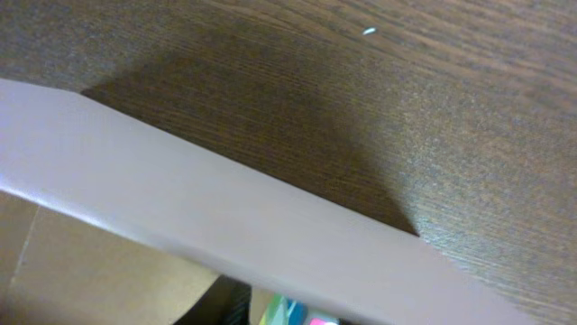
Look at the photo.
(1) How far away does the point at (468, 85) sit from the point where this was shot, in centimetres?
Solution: About 14.5 centimetres.
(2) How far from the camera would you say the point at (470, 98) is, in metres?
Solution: The camera is 0.145 metres from the point at (470, 98).
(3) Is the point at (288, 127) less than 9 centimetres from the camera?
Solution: Nope.
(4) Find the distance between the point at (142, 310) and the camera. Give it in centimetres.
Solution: Depth: 15.0 centimetres.
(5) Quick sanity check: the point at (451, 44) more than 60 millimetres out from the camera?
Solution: Yep.
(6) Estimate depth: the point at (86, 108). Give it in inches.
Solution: That's 4.6 inches.
